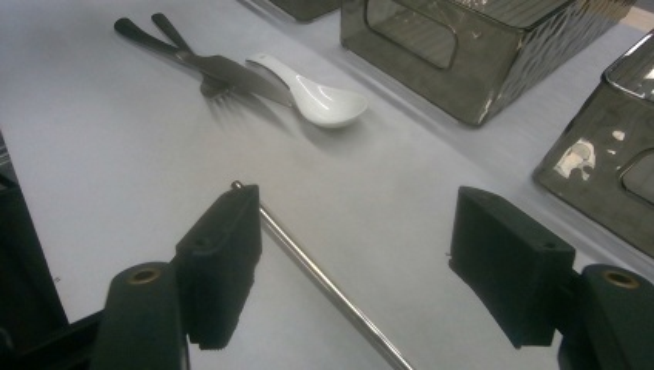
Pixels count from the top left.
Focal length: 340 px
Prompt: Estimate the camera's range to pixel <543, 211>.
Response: About 20 cm

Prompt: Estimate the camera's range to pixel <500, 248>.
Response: About 8 cm

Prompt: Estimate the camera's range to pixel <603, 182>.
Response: About 18 cm

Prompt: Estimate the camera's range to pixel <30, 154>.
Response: About 23 cm

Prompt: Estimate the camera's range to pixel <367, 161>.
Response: About 23 cm

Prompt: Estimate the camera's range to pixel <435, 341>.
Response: About 16 cm

